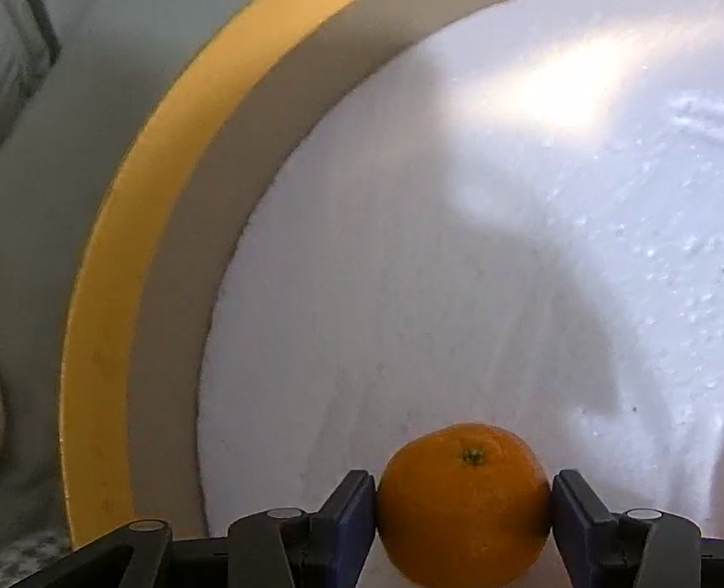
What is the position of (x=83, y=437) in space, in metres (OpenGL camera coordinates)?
(-0.077, -0.037, -0.158)

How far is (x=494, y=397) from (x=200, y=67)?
5.84 inches

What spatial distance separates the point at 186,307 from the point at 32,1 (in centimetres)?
41.6

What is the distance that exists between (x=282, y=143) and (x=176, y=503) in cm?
14.5

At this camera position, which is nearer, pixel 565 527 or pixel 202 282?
pixel 565 527

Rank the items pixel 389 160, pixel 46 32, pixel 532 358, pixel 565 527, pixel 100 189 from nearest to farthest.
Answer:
pixel 565 527
pixel 532 358
pixel 389 160
pixel 100 189
pixel 46 32

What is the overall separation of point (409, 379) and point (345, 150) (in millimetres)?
102

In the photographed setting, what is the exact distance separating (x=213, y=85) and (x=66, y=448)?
131mm

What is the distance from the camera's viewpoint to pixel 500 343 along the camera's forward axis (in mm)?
198

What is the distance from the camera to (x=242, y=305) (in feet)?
0.78

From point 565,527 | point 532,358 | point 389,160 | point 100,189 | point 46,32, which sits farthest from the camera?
point 46,32

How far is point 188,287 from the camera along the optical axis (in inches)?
8.88

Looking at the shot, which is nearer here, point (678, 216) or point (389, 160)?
point (678, 216)

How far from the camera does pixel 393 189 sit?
238 millimetres

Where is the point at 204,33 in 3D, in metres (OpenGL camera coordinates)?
(-0.090, 0.143, -0.324)

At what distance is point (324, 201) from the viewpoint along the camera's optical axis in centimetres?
24.6

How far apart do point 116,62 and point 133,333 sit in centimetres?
22.7

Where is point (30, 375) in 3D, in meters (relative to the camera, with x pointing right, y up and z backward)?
(-0.159, -0.035, -0.272)

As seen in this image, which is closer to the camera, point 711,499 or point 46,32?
point 711,499

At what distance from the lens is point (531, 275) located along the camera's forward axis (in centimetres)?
20.5

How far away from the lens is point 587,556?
0.09m

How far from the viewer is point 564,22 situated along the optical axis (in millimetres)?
250

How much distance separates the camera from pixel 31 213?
316mm
